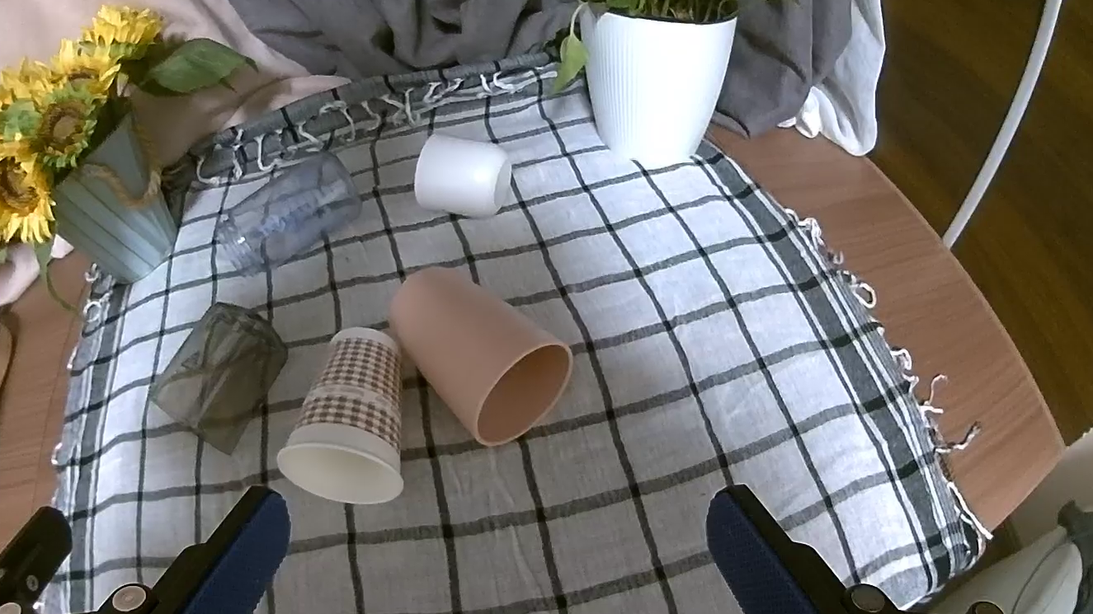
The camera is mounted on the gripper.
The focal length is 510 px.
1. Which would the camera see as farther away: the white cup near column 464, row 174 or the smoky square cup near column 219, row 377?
the white cup
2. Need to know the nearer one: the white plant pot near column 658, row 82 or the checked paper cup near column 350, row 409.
the checked paper cup
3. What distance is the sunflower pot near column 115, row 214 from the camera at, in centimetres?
38 cm
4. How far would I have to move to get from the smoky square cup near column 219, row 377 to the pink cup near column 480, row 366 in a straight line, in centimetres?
18 cm
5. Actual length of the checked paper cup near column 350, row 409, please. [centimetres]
11 cm
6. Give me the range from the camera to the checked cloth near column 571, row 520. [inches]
11 in
